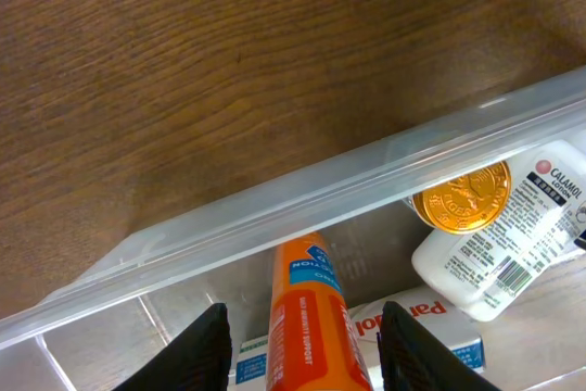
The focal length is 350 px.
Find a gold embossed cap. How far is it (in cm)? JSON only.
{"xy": [461, 201], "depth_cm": 14.8}
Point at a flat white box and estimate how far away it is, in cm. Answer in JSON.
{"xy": [445, 323], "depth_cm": 17.3}
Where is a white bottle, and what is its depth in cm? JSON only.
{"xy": [513, 244], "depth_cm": 17.5}
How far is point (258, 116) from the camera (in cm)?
18.3
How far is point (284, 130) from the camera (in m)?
0.185
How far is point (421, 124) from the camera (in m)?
0.191
